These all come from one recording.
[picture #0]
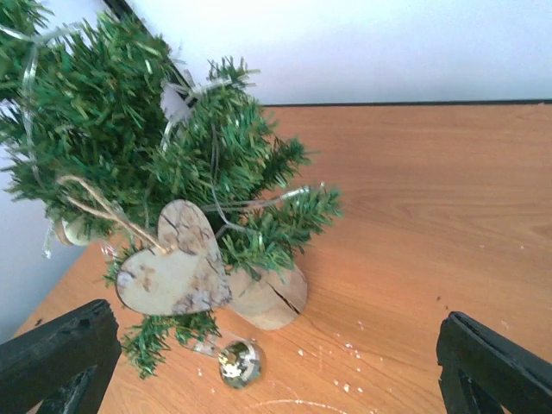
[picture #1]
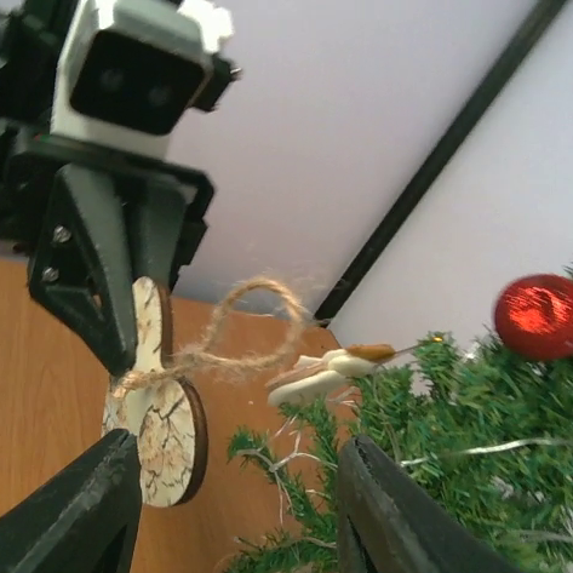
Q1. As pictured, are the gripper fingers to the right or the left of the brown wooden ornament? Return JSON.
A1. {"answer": "right"}

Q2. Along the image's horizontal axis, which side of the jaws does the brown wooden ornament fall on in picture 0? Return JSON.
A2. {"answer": "left"}

